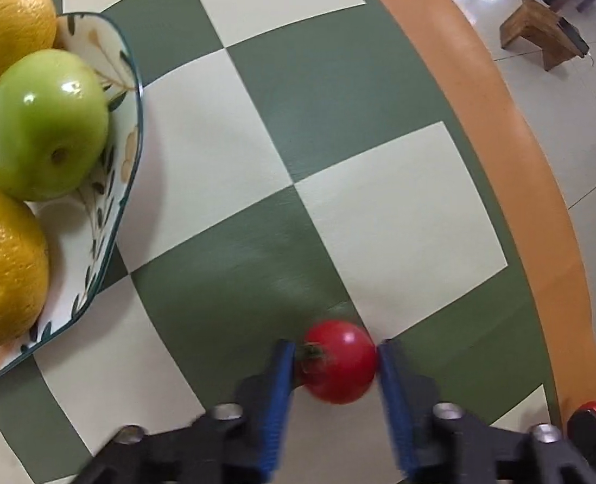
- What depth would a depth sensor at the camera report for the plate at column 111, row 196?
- The depth is 4.6 in.
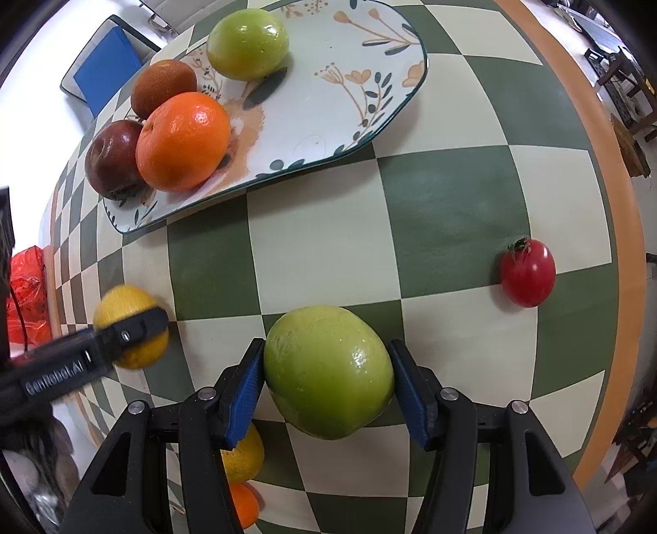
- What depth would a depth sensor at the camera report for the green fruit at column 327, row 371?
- The depth is 3.2 in.
